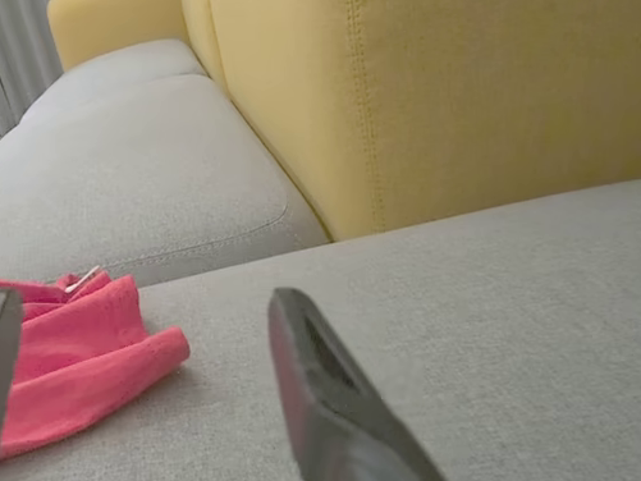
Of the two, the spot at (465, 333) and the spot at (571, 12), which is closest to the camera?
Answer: the spot at (465, 333)
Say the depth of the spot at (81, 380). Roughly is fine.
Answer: 29 centimetres
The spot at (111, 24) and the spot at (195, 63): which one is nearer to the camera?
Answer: the spot at (195, 63)
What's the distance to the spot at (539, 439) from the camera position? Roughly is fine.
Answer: 27 centimetres
